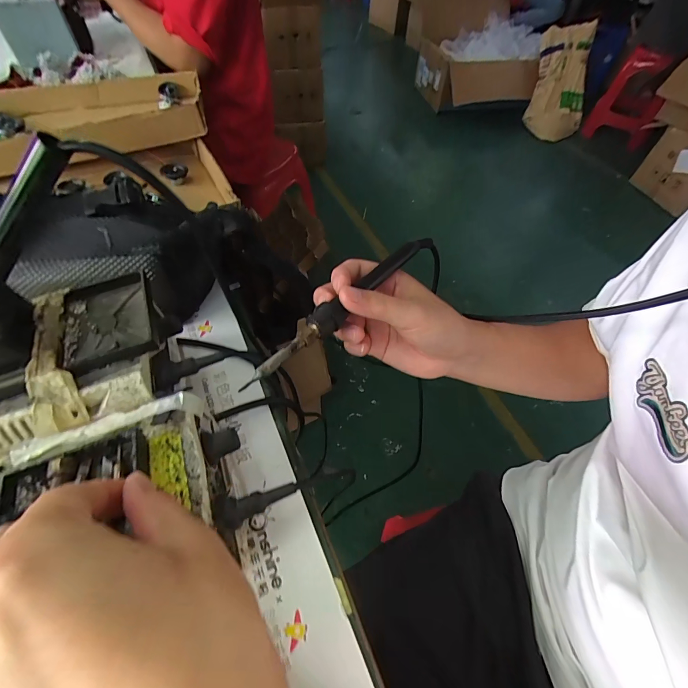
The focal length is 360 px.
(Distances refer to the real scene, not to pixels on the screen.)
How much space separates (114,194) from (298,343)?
25.2 cm

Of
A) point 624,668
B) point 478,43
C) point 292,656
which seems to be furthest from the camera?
point 478,43

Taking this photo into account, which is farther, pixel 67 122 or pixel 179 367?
pixel 67 122

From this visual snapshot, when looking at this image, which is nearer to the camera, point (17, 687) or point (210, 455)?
point (17, 687)

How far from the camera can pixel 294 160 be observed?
117.1cm

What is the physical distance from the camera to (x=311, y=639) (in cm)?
22.9

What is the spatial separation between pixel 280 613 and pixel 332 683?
49mm

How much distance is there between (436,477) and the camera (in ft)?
3.356

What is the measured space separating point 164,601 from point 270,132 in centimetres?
117.6

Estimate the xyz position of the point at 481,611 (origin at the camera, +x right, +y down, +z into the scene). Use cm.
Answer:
(13.5, 26.3, 35.1)

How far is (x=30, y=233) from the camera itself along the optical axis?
323mm

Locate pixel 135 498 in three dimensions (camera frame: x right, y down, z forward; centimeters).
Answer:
(-9.4, 7.0, 16.1)

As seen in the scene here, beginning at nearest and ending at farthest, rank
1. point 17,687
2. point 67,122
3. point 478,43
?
point 17,687
point 67,122
point 478,43

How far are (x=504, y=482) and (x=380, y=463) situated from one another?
0.642 metres

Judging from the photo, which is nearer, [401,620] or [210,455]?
[210,455]

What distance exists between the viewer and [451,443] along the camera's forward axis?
1052 millimetres

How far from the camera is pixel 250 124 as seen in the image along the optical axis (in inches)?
36.95

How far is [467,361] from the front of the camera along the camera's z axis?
306 millimetres

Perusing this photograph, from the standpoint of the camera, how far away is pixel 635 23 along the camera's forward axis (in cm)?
176.3

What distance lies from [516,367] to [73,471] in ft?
1.110

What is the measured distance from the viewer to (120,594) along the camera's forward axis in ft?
0.329

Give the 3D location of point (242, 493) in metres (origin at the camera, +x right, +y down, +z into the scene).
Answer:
(-0.074, 0.109, 0.260)

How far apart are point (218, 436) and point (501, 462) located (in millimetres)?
993
